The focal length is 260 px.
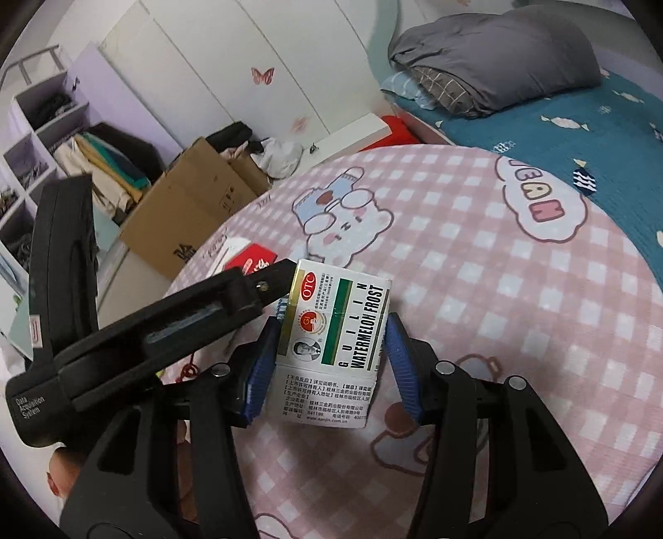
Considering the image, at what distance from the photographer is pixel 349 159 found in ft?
0.906

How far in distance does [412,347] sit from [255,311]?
0.060m

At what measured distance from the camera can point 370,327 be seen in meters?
0.115

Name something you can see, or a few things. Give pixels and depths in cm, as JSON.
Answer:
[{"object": "white medicine box", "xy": [332, 336], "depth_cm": 11.1}]

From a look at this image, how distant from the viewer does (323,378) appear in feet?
0.351

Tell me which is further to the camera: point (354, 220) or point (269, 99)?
point (269, 99)

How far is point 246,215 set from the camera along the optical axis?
338mm

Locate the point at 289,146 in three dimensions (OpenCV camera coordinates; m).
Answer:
(-0.227, -0.568, 1.236)

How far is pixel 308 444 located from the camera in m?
0.111

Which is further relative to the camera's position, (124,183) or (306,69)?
(306,69)

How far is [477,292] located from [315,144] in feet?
4.495

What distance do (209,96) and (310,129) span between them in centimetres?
60.8

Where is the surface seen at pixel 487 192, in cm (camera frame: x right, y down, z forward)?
(10.6, -4.3, 14.8)

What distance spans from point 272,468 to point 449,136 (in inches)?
35.54

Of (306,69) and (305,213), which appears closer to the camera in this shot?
(305,213)

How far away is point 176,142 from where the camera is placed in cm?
116.8

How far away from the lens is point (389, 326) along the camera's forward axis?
113 millimetres

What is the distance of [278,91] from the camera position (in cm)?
111.5
